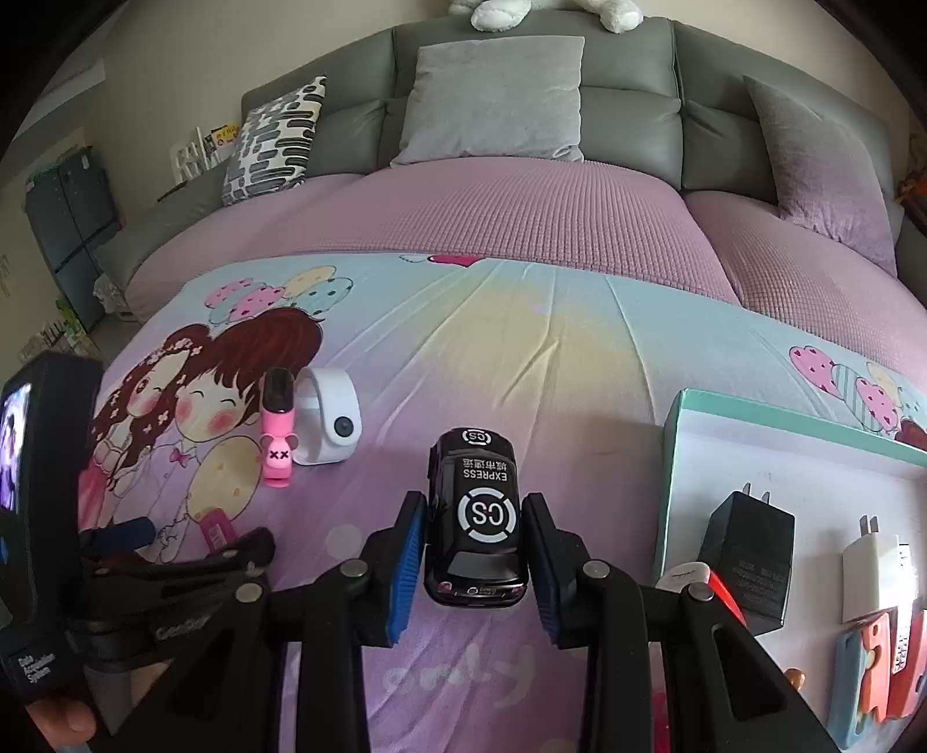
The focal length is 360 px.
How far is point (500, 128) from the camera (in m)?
0.54
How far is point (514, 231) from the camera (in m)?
0.35
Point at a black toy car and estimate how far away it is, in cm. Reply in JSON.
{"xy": [474, 558], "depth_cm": 9.5}
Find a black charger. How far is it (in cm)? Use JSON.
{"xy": [748, 545], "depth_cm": 9.8}
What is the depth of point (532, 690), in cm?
10.4
